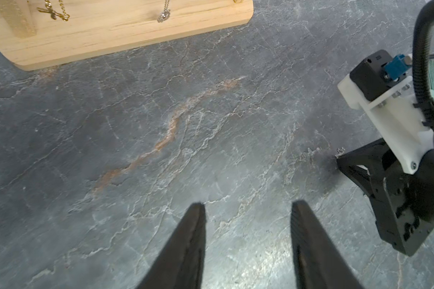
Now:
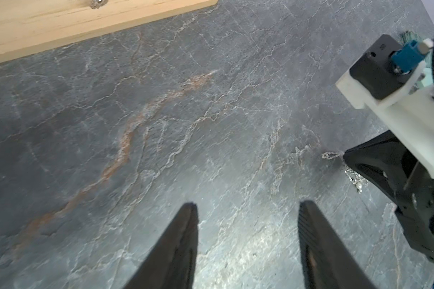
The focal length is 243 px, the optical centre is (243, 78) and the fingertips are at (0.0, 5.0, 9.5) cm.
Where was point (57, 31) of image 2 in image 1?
[131, 37]
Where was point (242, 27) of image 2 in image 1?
[267, 43]
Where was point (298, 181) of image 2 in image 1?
[309, 177]
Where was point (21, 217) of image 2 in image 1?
[99, 168]
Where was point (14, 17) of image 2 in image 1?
[105, 25]
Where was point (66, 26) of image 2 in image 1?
[137, 34]
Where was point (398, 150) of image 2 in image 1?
[381, 150]
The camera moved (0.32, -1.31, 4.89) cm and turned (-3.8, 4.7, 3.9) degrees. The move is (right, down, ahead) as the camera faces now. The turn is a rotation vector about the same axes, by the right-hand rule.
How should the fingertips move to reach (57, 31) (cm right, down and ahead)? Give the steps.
Match in image 1: (131, 37)
Lens distortion: small
Without the rotation = (131, 37) rotated by (3.8, -4.7, -3.9) degrees = (101, 27)
Shift in x = 101 - 57 = 44 px
Pixels from centre = 101 - 243 = -142 px
Depth = (focal length * move right - pixels from centre * move ahead) / shift = (243 * 0.32 - (-142) * 4.89) / 44 = (77.76 - (-694.38)) / 44 = 772.14 / 44 = 17.5 cm
Right of the camera ≈ -13.5 cm
Down from the camera ≈ -3.1 cm
Offset = (right, down, depth) - fingertips = (-13.5, -3.1, 17.5) - (0.0, 5.0, 9.5) = (-13.5, -8.1, 8.0) cm
Between the fingers? no
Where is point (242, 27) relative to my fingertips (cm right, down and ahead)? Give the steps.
Match in image 1: (267, 43)
Lens distortion: small
Without the rotation = (267, 43) rotated by (3.8, -4.7, -3.9) degrees = (244, 26)
Shift in x = 244 - 242 = 2 px, too small to triangulate
Depth ≈ 26.7 cm
Right of the camera ≈ -0.2 cm
Down from the camera ≈ -5.2 cm
Offset = (right, down, depth) - fingertips = (-0.2, -5.2, 26.7) - (0.0, 5.0, 9.5) = (-0.2, -10.2, 17.2) cm
Between the fingers? no
